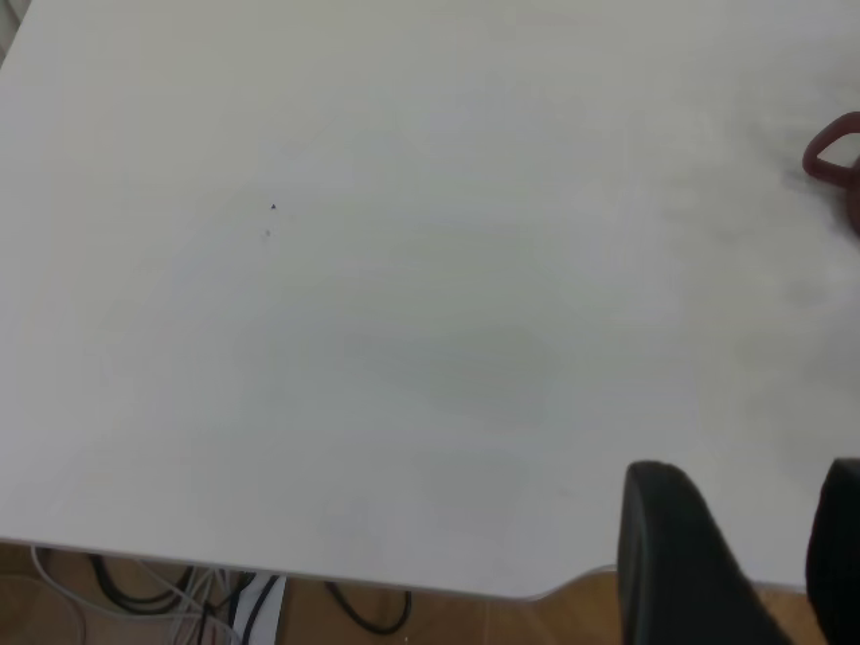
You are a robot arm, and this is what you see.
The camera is 19 inches above the table.
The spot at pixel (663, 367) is 0 inches above the table.
